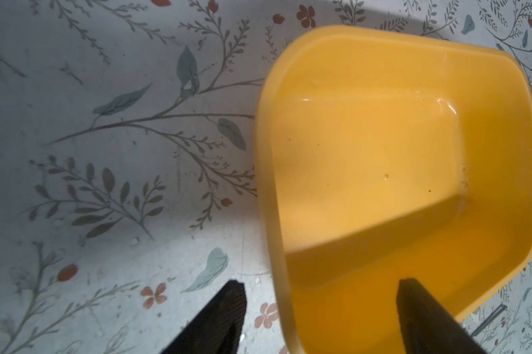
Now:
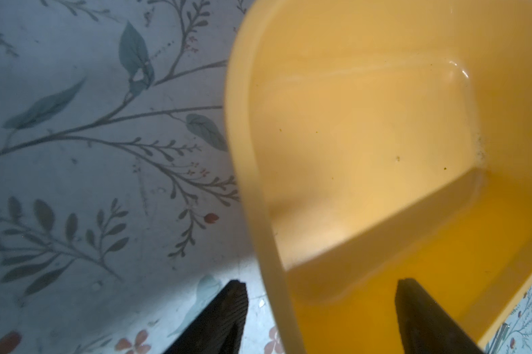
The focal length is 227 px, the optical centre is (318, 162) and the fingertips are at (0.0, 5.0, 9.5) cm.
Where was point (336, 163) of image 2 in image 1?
[333, 172]
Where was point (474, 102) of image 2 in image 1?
[460, 136]
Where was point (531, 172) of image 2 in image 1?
[505, 203]
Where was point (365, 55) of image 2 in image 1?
[365, 87]
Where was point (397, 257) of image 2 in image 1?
[378, 262]
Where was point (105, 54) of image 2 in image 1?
[167, 68]
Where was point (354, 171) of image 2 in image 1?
[347, 181]
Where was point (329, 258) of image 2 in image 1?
[319, 253]
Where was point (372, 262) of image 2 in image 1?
[355, 262]
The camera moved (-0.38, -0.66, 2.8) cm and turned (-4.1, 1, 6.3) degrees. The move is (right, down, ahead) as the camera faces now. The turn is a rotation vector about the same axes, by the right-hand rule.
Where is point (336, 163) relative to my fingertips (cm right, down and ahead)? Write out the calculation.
Same point in image 1: (333, 172)
Lens distortion: small
Corrected for the turn = (333, 172) rotated by (4.1, -1, -6.3) degrees = (329, 154)
Disparity in y = 154 − 163 = -9 px, too small to triangulate
Estimated depth ≈ 14.1 cm
Right of the camera = (x − centre x) × depth / focal length = (336 − 318) × 14.1 / 227 = 1.1 cm
Down from the camera = (y − centre y) × depth / focal length = (163 − 162) × 14.1 / 227 = 0.1 cm
Offset = (right, down, depth) − fingertips = (1.1, 0.1, 14.1) − (0.0, 5.0, 9.5) = (1.1, -4.9, 4.6) cm
Would the fingertips close on that exact spot? no
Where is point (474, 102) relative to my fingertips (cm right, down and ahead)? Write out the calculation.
Same point in image 1: (460, 136)
Lens distortion: small
Corrected for the turn = (460, 136) rotated by (4.1, -1, -6.3) degrees = (452, 104)
Disparity in x = 452 − 474 = -22 px
Pixels from centre = 452 − 318 = 134 px
Depth = (focal length × move right − pixels from centre × move ahead) / disparity = (227 × (-0.38) − 134 × 2.8) / (-22) = (-86.26 − 375.2) / (-22) = -461.46 / (-22) = 21.0 cm
Right of the camera ≈ 14.5 cm
Down from the camera ≈ -5.2 cm
Offset = (right, down, depth) − fingertips = (14.5, -5.2, 21.0) − (0.0, 5.0, 9.5) = (14.5, -10.2, 11.5) cm
Would the fingertips close on that exact spot? no
